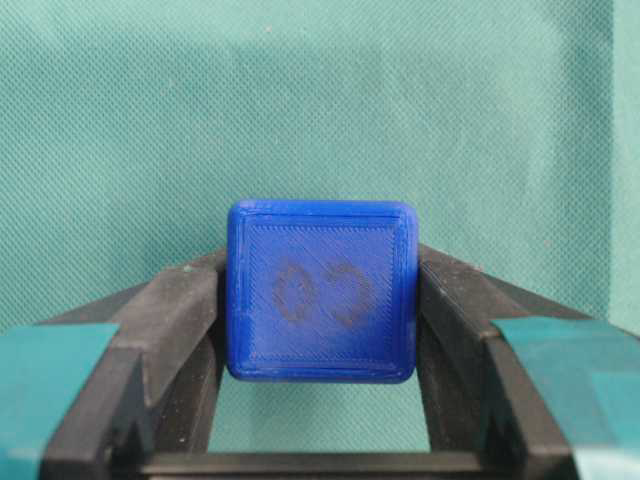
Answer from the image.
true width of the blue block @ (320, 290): 3.9 centimetres
